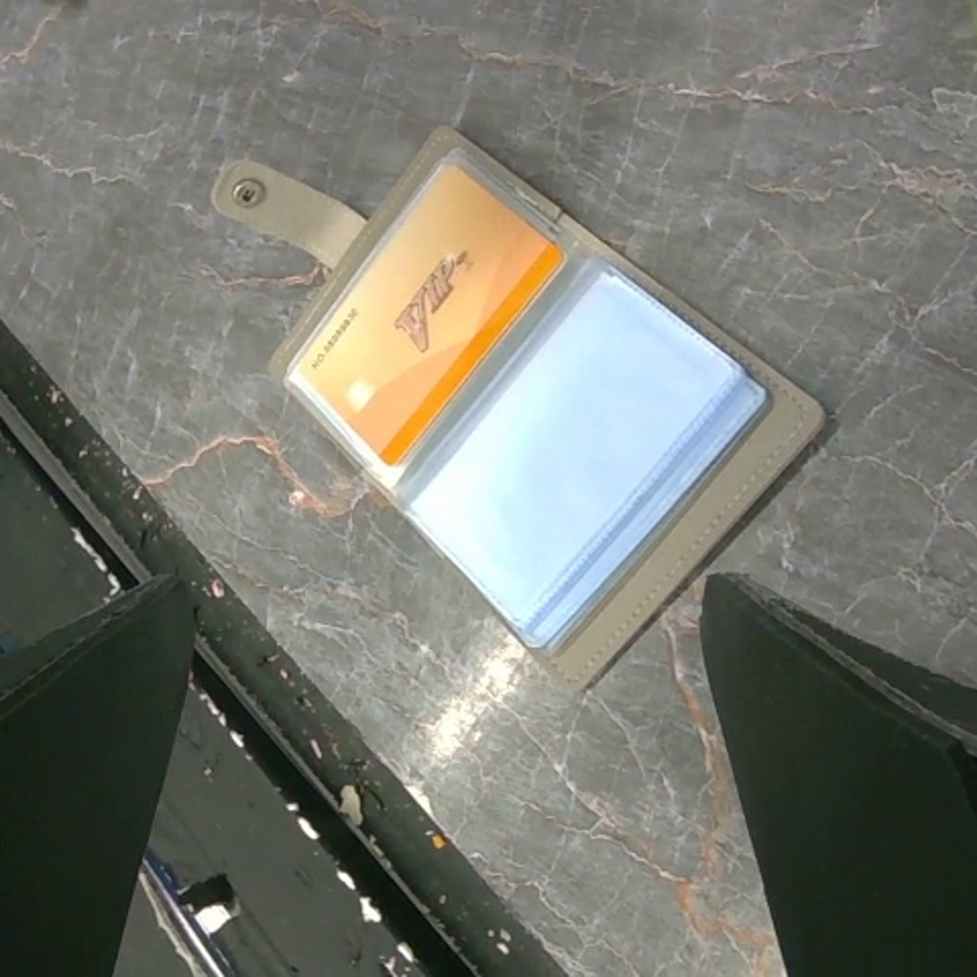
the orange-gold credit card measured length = 8.6 cm
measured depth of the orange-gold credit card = 27.7 cm
